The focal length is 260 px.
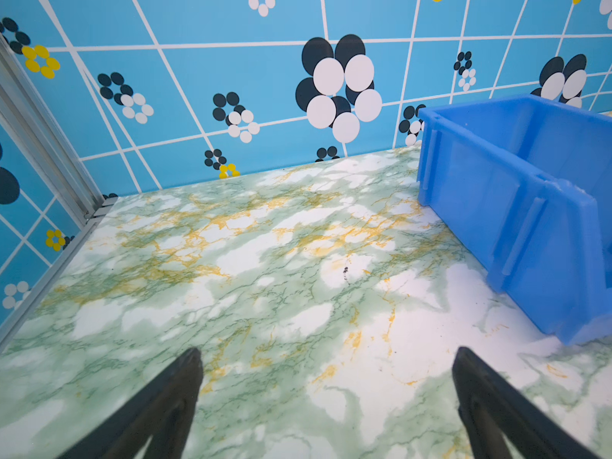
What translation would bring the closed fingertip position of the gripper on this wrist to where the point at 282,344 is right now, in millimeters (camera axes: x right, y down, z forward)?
(-24, 44, 127)

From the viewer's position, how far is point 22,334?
0.266 meters

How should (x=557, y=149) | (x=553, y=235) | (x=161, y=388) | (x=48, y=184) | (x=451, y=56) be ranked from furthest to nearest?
(x=451, y=56), (x=48, y=184), (x=557, y=149), (x=553, y=235), (x=161, y=388)

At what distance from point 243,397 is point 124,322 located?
0.144 meters

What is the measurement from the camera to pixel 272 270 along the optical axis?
0.936 feet

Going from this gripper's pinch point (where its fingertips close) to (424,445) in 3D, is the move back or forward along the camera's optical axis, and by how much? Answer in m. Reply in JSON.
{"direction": "forward", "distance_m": 0.066}

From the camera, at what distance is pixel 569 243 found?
0.154m

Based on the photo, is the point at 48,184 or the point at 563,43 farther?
the point at 563,43

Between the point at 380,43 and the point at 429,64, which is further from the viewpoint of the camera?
the point at 429,64

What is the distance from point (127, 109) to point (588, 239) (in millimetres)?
548

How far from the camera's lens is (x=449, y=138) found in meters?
0.256

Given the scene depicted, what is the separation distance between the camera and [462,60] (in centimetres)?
45.1

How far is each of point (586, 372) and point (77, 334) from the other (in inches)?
16.37

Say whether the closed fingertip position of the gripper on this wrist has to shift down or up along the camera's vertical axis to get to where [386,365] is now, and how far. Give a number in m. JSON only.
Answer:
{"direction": "down", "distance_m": 0.052}

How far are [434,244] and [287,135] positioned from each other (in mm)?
319

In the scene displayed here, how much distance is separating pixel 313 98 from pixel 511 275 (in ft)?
1.264

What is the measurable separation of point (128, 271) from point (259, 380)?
0.678 feet

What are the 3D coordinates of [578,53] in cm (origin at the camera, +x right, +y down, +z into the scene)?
(57.1, -34.4, 47.3)

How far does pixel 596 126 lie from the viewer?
0.228 metres

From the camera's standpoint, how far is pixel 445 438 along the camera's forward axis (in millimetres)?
164

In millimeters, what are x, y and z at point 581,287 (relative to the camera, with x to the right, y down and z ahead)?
(171, 34, 149)

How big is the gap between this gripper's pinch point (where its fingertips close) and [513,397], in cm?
5.7

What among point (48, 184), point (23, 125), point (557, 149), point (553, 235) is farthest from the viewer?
point (48, 184)

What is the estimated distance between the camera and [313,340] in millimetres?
221

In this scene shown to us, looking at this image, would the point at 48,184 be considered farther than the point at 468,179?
Yes

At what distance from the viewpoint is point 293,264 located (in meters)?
0.287

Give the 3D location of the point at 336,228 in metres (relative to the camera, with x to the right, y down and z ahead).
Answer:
(0.041, -0.003, 0.323)
